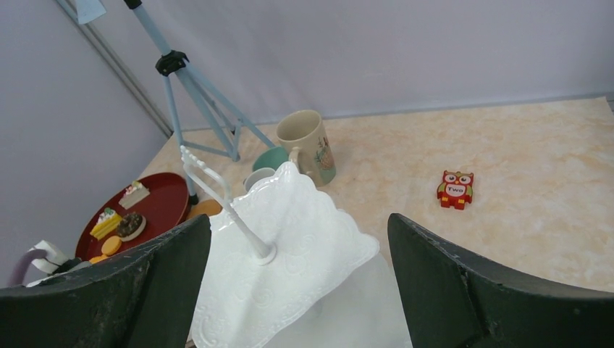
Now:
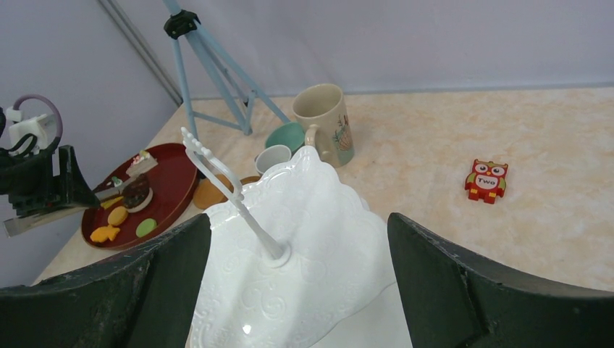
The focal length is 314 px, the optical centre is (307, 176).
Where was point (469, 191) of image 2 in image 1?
[441, 200]
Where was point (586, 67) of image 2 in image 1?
[535, 85]
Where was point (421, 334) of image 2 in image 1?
on the gripper
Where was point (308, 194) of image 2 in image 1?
[290, 202]
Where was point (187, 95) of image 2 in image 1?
[177, 126]
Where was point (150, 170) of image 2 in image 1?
[143, 199]
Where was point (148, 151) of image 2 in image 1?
[140, 181]
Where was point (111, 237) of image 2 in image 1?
hidden
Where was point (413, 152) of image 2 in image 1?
[390, 168]
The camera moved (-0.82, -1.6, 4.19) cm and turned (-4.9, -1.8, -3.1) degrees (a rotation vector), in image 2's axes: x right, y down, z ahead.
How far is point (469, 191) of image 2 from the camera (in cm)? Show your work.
Same point in image 1: (441, 200)
Lens distortion: small
Corrected for the turn = (441, 200) rotated by (4.9, 1.8, 3.1) degrees = (451, 181)
Shift in x = 451 − 469 = -18 px
Pixels from centre = 451 − 307 = 144 px
Depth = (focal length × move right − pixels from centre × move ahead) / shift = (314 × (-0.82) − 144 × 4.19) / (-18) = (-257.48 − 603.36) / (-18) = -860.84 / (-18) = 47.8 cm
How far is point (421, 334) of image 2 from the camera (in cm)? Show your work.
Same point in image 1: it moves with the camera, so can't triangulate
Estimated depth ≈ 10.9 cm
